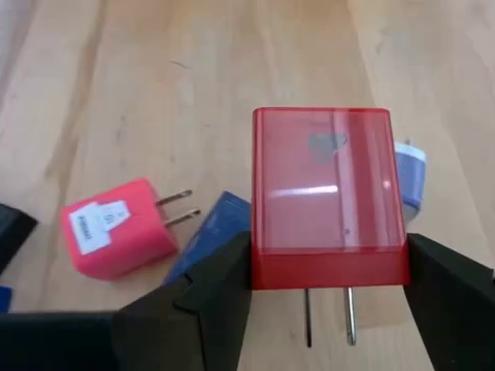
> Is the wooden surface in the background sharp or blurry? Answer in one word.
Blurry
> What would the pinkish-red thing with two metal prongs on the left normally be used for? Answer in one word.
Charging
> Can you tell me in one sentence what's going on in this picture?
A black gripper is holding a shiny red block-shaped object with two metal prongs above a pale wooden surface, where a pinkish-red plug and a few other small items are lying.
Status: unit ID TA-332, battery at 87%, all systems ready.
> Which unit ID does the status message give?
Unit ID TA-332
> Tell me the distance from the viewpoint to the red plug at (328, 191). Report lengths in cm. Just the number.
9.7
